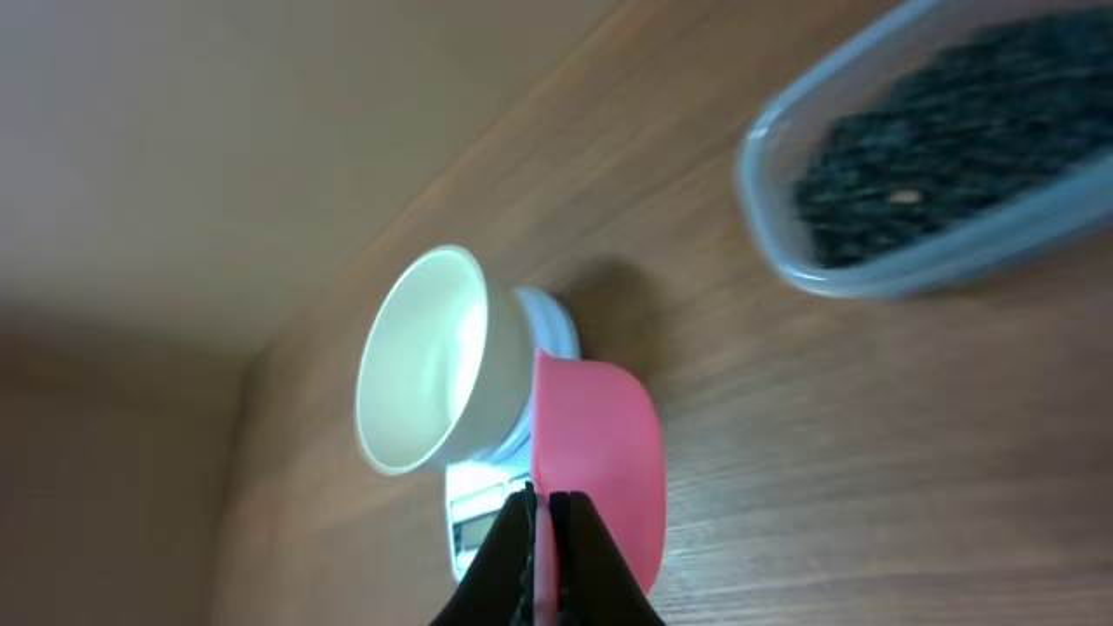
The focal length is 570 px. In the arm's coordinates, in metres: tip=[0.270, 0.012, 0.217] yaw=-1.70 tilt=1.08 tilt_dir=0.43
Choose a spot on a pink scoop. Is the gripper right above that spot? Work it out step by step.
Pink scoop: pixel (597, 428)
Going straight down, the gripper lands at: (920, 545)
Offset right in the picture ≈ -0.017 m
Offset up in the picture ≈ 0.023 m
Picture right, in the arm's axes = (cos(yaw), sin(yaw)) = (cos(-1.70), sin(-1.70)) = (-0.129, -0.992)
Picture up, in the arm's axes = (-sin(yaw), cos(yaw)) = (0.992, -0.129)
Move = offset right · picture right + offset up · picture up = -0.017 · (-0.129, -0.992) + 0.023 · (0.992, -0.129) = (0.025, 0.014) m
Target = tip + move = (0.270, 0.012) + (0.025, 0.014) = (0.295, 0.026) m
Length of the move = √(0.025² + 0.014²) = 0.029 m
Lined up (within 0.02 m)? 0.029 ≥ 0.02, so no
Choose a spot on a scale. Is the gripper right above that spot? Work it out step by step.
Scale: pixel (489, 477)
Going straight down, the gripper lands at: (920, 545)
Offset right in the picture ≈ -0.277 m
Offset up in the picture ≈ 0.051 m
Picture right, in the arm's axes = (cos(yaw), sin(yaw)) = (cos(-1.70), sin(-1.70)) = (-0.129, -0.992)
Picture up, in the arm's axes = (-sin(yaw), cos(yaw)) = (0.992, -0.129)
Move = offset right · picture right + offset up · picture up = -0.277 · (-0.129, -0.992) + 0.051 · (0.992, -0.129) = (0.086, 0.268) m
Target = tip + move = (0.270, 0.012) + (0.086, 0.268) = (0.356, 0.280) m
Length of the move = √(0.086² + 0.268²) = 0.281 m
Lined up (within 0.02 m)? 0.281 ≥ 0.02, so no
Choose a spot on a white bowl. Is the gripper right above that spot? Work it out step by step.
White bowl: pixel (446, 366)
Going straight down, the gripper lands at: (920, 545)
Offset right in the picture ≈ -0.320 m
Offset up in the picture ≈ 0.146 m
Picture right, in the arm's axes = (cos(yaw), sin(yaw)) = (cos(-1.70), sin(-1.70)) = (-0.129, -0.992)
Picture up, in the arm's axes = (-sin(yaw), cos(yaw)) = (0.992, -0.129)
Move = offset right · picture right + offset up · picture up = -0.320 · (-0.129, -0.992) + 0.146 · (0.992, -0.129) = (0.186, 0.299) m
Target = tip + move = (0.270, 0.012) + (0.186, 0.299) = (0.456, 0.311) m
Length of the move = √(0.186² + 0.299²) = 0.352 m
Lined up (within 0.02 m)? 0.352 ≥ 0.02, so no
